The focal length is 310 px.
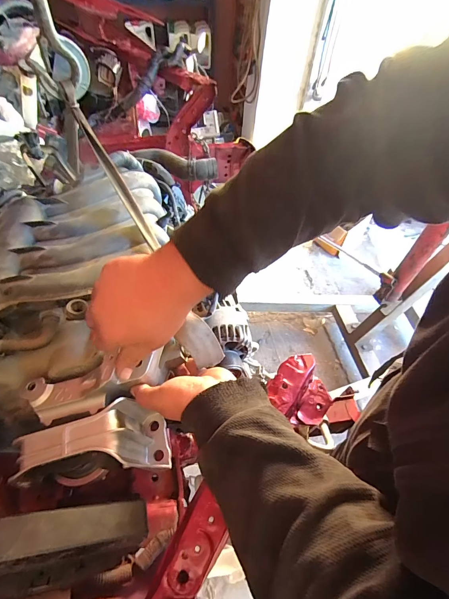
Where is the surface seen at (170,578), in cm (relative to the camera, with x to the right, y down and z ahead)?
(-5.4, 27.9, 28.3)

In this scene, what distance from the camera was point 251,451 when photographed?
0.292 m

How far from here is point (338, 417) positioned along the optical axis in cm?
60.7

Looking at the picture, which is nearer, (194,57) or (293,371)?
(293,371)

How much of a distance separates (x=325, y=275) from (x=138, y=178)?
153.8 centimetres

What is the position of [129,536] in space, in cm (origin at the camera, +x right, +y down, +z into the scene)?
(-9.8, 24.3, 29.5)

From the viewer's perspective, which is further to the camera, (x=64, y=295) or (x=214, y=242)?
(x=64, y=295)

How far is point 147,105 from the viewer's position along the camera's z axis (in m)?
2.260

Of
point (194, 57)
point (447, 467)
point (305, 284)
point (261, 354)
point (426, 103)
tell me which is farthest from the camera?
point (305, 284)

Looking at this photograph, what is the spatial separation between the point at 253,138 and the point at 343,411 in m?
2.430

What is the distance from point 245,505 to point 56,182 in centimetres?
59.7

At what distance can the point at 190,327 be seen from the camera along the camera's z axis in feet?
1.404

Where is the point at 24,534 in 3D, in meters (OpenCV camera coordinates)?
(-0.180, 0.212, 0.259)

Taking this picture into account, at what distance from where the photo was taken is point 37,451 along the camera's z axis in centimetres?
35.4

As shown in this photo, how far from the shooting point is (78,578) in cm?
29.4

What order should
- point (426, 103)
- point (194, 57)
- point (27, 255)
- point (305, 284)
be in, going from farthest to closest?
point (305, 284) > point (194, 57) > point (27, 255) > point (426, 103)

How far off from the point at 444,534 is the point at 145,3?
296.8 cm

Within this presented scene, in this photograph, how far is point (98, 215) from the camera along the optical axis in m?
0.507

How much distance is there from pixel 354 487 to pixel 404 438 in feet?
0.342

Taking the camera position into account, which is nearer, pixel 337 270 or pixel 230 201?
pixel 230 201

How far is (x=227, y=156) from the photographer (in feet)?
3.758

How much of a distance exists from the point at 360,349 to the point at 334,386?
211mm

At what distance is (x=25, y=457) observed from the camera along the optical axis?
0.353m
